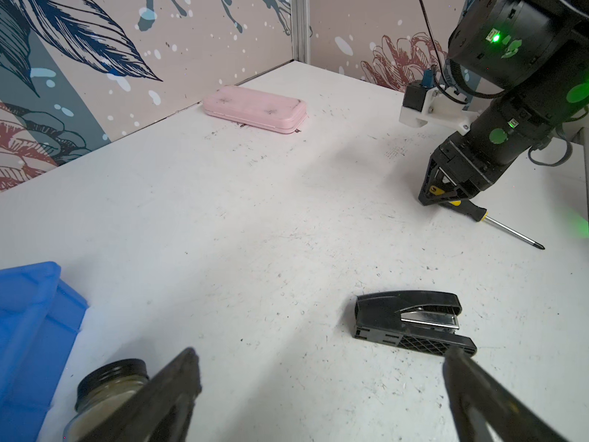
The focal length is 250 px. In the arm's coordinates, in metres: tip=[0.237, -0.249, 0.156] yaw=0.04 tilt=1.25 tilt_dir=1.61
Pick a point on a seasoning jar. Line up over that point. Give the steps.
Seasoning jar: at (108, 387)
Where the gripper would land: (315, 421)
Error right in the image ≈ -0.148 m
Error up in the image ≈ 0.015 m
Image right, in the arm's axes = (cos(yaw), sin(yaw)) = (cos(0.04), sin(0.04)) = (0.999, 0.040)
Image up, in the arm's axes = (-sin(yaw), cos(yaw)) = (-0.040, 0.999)
Move = error right × image right + error up × image up = -0.148 × (0.999, 0.040) + 0.015 × (-0.040, 0.999) = (-0.148, 0.009) m
Target = tip + move = (0.237, -0.249) + (-0.148, 0.009) = (0.089, -0.240) m
Length of the move = √((-0.148)² + 0.009²) = 0.148 m
Lined up before the move (within 0.02 m)? 0.148 ≥ 0.02, so no
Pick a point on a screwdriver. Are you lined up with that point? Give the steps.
Screwdriver: at (466, 207)
Where the gripper would land: (315, 421)
Error right in the image ≈ 0.207 m
Error up in the image ≈ 0.213 m
Image right, in the arm's axes = (cos(yaw), sin(yaw)) = (cos(0.04), sin(0.04)) = (0.999, 0.040)
Image up, in the arm's axes = (-sin(yaw), cos(yaw)) = (-0.040, 0.999)
Move = error right × image right + error up × image up = 0.207 × (0.999, 0.040) + 0.213 × (-0.040, 0.999) = (0.198, 0.221) m
Target = tip + move = (0.237, -0.249) + (0.198, 0.221) = (0.435, -0.028) m
Length of the move = √(0.198² + 0.221²) = 0.297 m
Lined up (within 0.02 m)? 0.297 ≥ 0.02, so no
